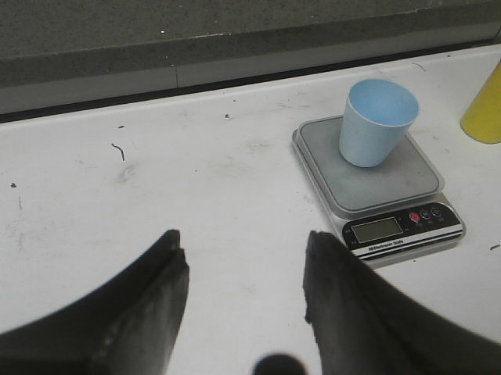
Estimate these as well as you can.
Put a dot at the midpoint of the cup and the yellow bottle near (481,121): is the cup to the dot's right or left?
a) left
b) right

a

Which direction of camera yaw, right or left, would bring the cup closer to the middle of the image?
a) left
b) right

b

If the yellow bottle near (481,121) must leave the photo by the nearest side, which way does it travel, left or right?
a) right
b) left

a

